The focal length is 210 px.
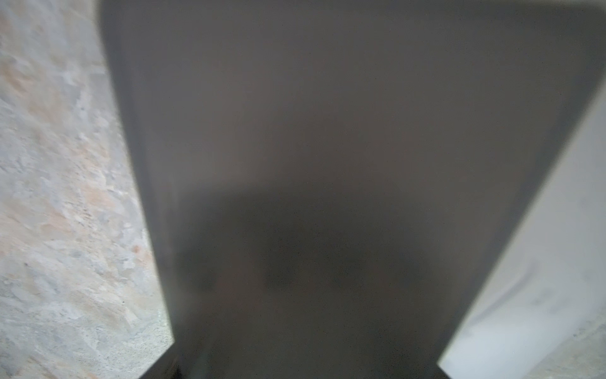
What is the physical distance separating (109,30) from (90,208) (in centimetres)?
7.6

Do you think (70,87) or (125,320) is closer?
(70,87)

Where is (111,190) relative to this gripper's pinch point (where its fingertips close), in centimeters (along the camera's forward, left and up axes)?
(0.5, 8.6, 5.6)

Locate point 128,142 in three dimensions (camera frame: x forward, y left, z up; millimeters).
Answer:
(90, 70, 23)

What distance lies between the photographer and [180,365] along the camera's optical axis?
6.1cm

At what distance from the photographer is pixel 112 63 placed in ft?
0.260

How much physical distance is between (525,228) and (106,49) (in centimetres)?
18.1

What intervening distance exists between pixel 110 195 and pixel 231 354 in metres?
0.089

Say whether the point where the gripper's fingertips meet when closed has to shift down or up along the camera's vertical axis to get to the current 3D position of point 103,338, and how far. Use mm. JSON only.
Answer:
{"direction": "down", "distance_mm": 39}

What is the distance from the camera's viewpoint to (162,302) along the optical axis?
12.9cm

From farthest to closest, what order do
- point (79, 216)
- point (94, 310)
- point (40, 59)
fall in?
point (94, 310)
point (79, 216)
point (40, 59)

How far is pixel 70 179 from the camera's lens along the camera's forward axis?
100mm

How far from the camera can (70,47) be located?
0.078 m

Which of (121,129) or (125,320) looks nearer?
(121,129)

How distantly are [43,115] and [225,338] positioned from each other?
11.5 centimetres

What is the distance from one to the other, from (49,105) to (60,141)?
0.045 ft

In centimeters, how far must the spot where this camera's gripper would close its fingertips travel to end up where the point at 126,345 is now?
13.9

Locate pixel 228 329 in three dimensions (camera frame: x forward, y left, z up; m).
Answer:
(0.093, 0.028, -0.052)

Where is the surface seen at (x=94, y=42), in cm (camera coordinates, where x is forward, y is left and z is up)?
(7.7, 7.2, 5.4)

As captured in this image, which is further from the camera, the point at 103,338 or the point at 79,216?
the point at 103,338

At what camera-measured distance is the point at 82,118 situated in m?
0.088

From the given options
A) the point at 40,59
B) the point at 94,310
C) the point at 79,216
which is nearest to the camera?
the point at 40,59

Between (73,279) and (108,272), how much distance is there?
27mm

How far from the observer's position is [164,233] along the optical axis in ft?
0.343

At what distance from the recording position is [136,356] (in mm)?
155

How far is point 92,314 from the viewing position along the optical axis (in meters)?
0.140
